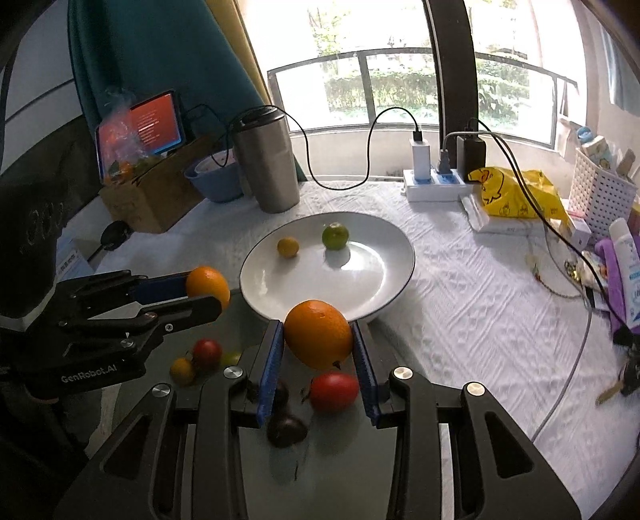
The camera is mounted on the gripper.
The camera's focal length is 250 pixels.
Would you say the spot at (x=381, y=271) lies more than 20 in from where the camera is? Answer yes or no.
No.

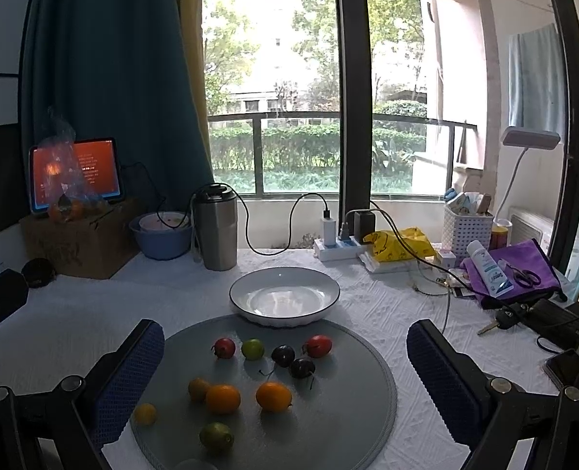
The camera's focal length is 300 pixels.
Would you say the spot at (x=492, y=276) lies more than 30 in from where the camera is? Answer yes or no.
No.

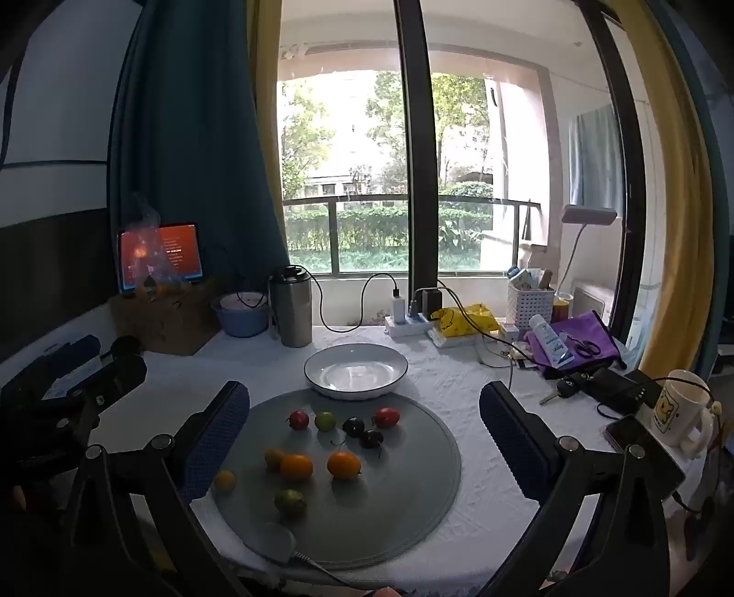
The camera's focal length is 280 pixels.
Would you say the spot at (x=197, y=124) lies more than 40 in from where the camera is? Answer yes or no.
No.

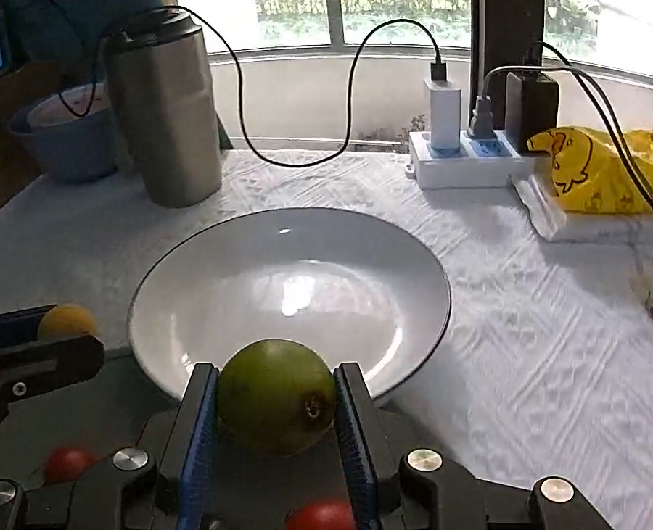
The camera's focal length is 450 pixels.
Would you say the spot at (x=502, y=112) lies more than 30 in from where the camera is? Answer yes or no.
No.

